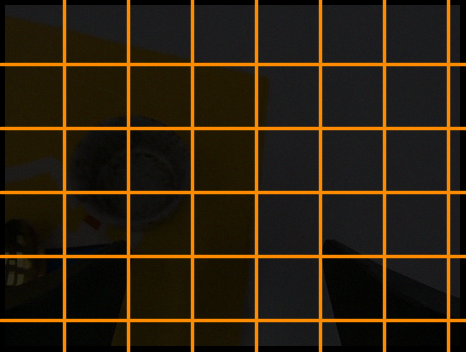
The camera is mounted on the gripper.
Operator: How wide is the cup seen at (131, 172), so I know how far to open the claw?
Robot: roughly 0.071 m
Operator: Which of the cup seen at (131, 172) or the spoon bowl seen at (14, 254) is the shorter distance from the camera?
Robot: the spoon bowl
